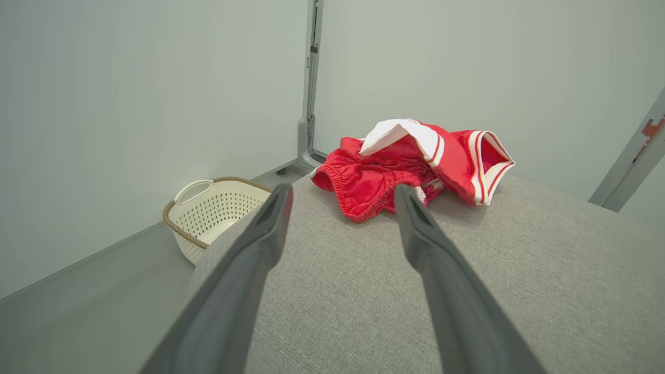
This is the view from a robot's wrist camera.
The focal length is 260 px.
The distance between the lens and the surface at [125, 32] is 0.438 m.
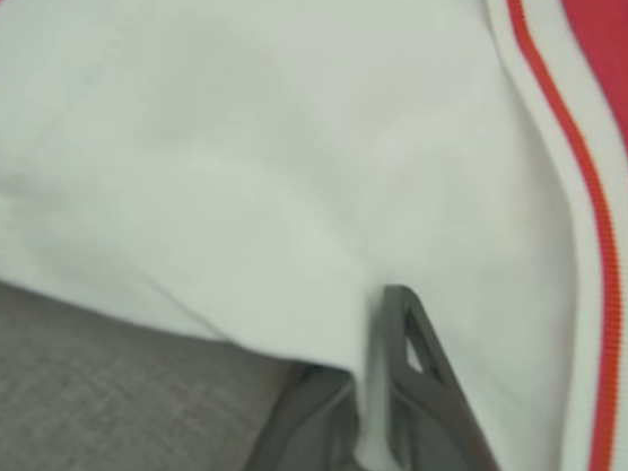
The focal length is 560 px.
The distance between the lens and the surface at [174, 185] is 0.093 m.
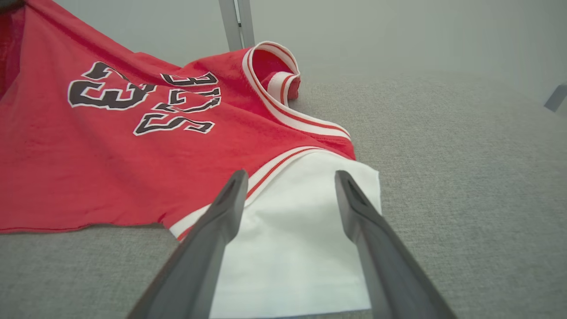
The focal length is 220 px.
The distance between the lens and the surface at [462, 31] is 0.557 m.
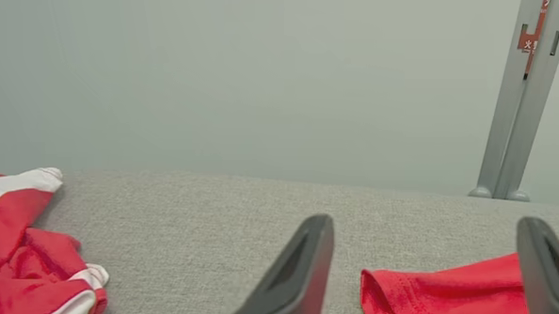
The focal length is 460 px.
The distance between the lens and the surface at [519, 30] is 0.604 m.
